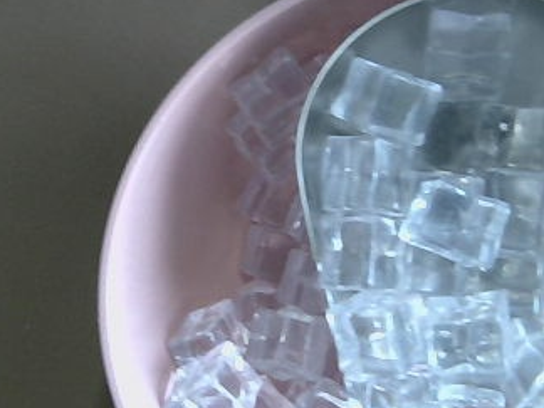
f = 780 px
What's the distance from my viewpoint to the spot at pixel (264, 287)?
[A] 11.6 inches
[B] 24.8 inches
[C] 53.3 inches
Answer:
A
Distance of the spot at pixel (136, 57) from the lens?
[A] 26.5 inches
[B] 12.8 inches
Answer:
B
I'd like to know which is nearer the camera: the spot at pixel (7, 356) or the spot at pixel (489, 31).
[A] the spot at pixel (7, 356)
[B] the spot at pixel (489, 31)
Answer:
B
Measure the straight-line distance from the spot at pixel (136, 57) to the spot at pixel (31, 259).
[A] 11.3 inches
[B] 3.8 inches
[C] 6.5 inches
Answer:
B
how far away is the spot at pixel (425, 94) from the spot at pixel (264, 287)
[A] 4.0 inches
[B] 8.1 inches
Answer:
A
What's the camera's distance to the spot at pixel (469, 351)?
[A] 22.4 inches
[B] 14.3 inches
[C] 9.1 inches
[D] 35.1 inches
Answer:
C
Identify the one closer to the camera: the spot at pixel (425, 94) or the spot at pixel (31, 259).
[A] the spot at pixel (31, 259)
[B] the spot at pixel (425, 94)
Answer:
B
